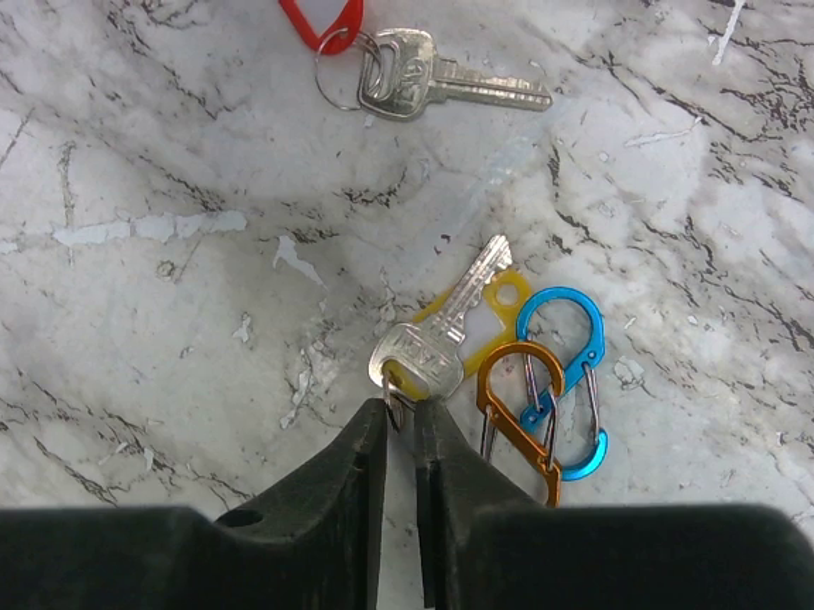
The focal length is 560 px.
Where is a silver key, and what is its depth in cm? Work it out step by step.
Location: (421, 78)
Endpoints: (363, 67), (551, 99)
Apparent size = sqrt((551 - 363)**2 + (99 - 67)**2) = 191 px
Real size ~ 5.2 cm
Depth = focal length * real size / apparent size = 560 * 5.2 / 191 = 15.2 cm
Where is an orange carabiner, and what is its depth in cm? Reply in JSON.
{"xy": [498, 417], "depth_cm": 14.9}
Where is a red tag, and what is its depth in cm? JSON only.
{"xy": [318, 21], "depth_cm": 15.2}
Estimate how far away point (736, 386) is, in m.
0.14
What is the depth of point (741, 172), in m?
0.14
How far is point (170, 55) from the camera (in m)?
0.16
